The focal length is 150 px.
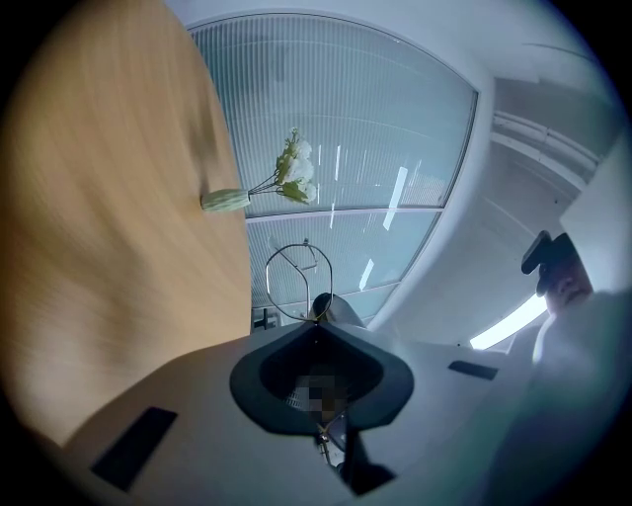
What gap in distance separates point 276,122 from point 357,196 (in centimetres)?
61.5

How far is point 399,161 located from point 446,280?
2323 millimetres

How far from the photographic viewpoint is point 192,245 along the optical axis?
10.51 inches

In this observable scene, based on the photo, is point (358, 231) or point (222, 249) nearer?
point (222, 249)

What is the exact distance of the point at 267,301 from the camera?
1.476 metres

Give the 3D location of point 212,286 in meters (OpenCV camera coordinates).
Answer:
(-0.269, 0.093, 0.339)

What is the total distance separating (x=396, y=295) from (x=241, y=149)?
245.2 cm

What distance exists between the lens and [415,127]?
0.626 m

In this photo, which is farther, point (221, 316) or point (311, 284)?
point (311, 284)

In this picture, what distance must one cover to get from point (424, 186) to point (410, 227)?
0.373m

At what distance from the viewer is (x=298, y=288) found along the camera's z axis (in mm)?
1408

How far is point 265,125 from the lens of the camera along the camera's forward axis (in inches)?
21.46

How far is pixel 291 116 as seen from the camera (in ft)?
1.776

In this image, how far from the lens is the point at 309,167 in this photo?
0.312 m

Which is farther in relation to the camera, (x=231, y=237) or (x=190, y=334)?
(x=231, y=237)

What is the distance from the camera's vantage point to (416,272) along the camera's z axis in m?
1.706

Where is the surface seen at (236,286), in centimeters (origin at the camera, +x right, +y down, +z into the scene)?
(-29.7, 13.4, 51.3)
